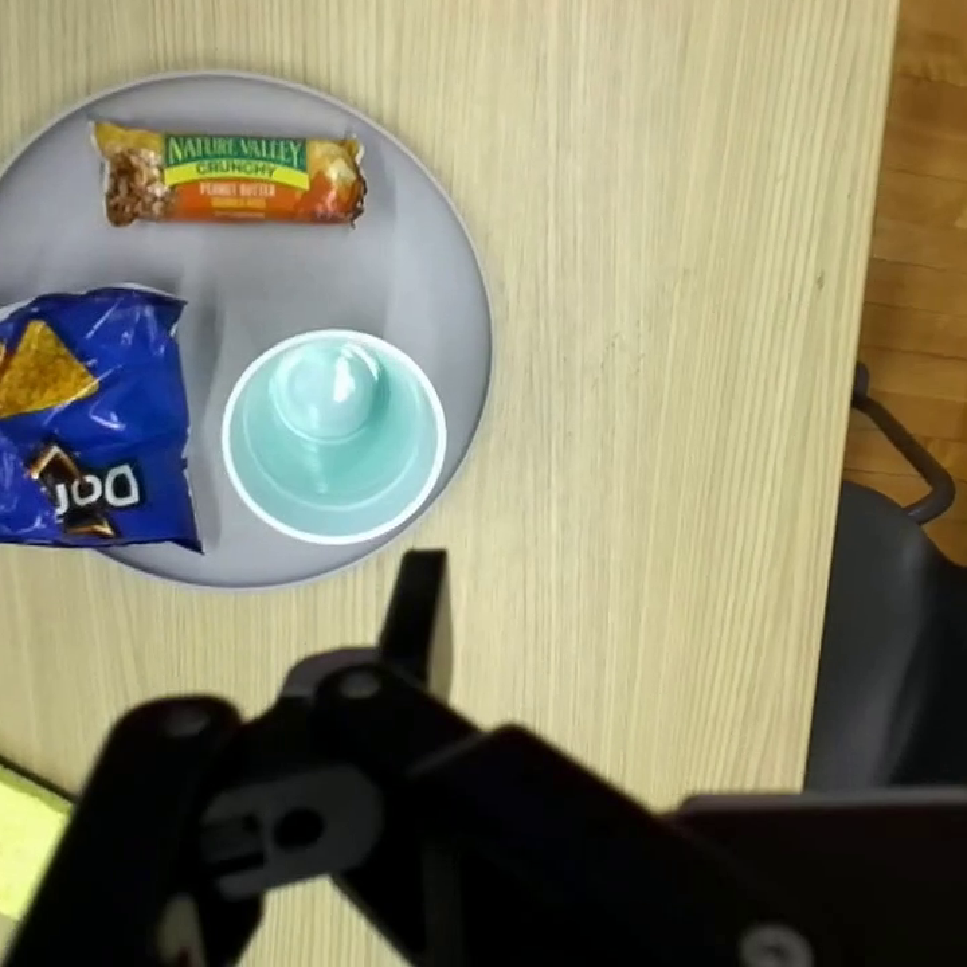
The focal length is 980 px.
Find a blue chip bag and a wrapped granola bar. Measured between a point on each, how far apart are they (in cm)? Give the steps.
Blue chip bag: pixel (91, 417), depth ~ 46.0 cm
Wrapped granola bar: pixel (234, 173), depth ~ 46.4 cm
Difference across the image ~ 13.3 cm
Depth difference = 46.4 - 46.0 = 0.4 cm
Straight-line distance = sqrt(difference across the image**2 + depth difference**2) = sqrt(13.3**2 + 0.4**2) = 13.3 cm
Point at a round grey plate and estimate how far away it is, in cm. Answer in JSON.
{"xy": [415, 254], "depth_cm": 51.3}
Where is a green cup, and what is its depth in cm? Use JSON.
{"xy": [335, 458], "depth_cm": 51.6}
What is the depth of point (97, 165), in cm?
47.4
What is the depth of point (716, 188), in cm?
53.9
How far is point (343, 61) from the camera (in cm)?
48.9
